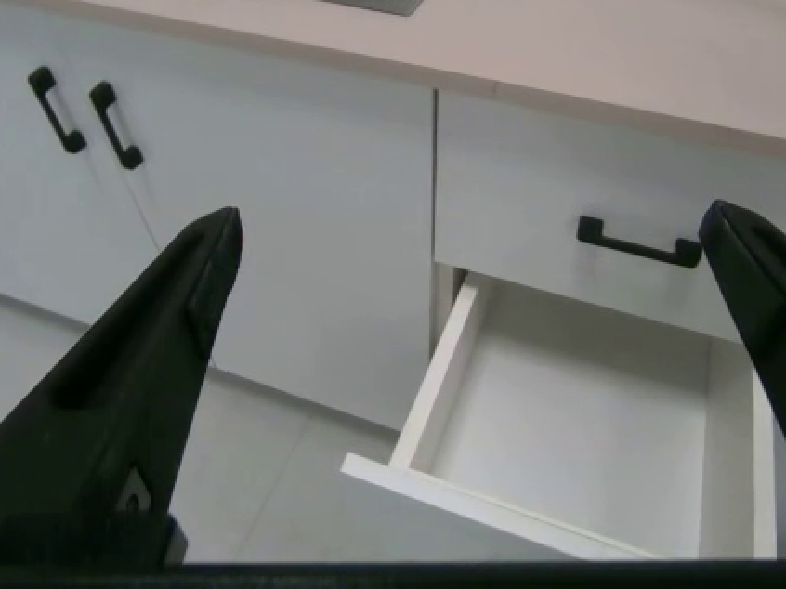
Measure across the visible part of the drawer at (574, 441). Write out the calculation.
True span ≈ 32.6 cm
Endpoints: (417, 399), (774, 495)
Apparent span = sqrt((774 - 417)^2 + (495 - 399)^2) = 370 px
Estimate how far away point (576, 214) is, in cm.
52.8
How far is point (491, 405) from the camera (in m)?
0.715
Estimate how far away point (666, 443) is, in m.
0.692
